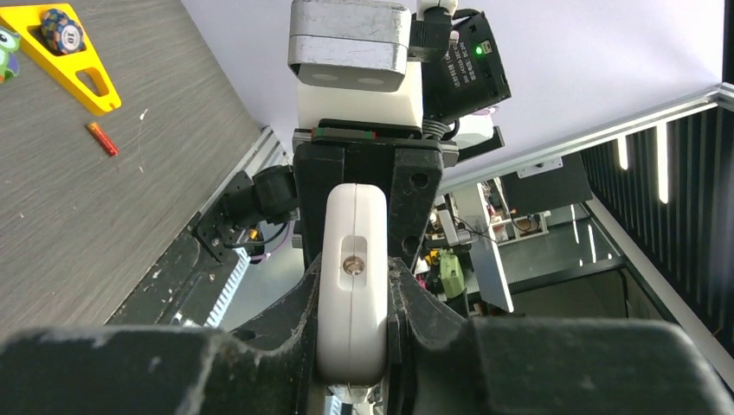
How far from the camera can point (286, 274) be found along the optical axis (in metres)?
0.755

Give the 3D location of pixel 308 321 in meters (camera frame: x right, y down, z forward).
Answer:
(-0.013, 0.024, 0.081)

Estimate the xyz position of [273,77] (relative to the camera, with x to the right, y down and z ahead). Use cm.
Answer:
(-20.3, -28.4, 80.6)

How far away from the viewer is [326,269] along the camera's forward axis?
0.095 m

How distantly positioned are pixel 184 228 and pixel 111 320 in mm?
166

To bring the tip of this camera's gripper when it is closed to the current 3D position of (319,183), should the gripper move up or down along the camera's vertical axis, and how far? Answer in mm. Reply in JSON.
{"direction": "up", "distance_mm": 29}

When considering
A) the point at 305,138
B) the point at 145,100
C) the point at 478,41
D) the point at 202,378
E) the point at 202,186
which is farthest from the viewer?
the point at 202,186

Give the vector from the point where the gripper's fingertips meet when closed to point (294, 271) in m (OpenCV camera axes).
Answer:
(-0.149, 0.114, 0.639)

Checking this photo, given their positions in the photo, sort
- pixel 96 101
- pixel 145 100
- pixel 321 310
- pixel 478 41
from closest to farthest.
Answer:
pixel 321 310 < pixel 478 41 < pixel 96 101 < pixel 145 100

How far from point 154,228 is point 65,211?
109 millimetres

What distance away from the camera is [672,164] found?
129.92 inches

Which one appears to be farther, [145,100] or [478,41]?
[145,100]

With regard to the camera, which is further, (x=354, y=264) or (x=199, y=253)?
(x=199, y=253)

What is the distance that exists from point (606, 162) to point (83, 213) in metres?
5.241

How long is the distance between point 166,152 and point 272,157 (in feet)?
1.028

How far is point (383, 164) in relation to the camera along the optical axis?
0.173m

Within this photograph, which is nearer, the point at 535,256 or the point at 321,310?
the point at 321,310

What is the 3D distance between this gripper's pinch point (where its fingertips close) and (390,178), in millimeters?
45

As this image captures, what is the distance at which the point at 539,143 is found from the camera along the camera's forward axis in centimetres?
85.7

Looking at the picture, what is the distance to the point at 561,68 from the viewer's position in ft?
2.511

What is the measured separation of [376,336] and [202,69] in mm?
749

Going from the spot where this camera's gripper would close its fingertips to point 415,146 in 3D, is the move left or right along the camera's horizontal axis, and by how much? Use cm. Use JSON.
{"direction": "right", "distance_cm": 2.6}

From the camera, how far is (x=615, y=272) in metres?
4.395

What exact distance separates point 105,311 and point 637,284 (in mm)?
4979

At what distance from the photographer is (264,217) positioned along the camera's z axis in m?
0.597

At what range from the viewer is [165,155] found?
54.3 cm

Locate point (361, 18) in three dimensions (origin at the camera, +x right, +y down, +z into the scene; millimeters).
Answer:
(-2, -64, 125)
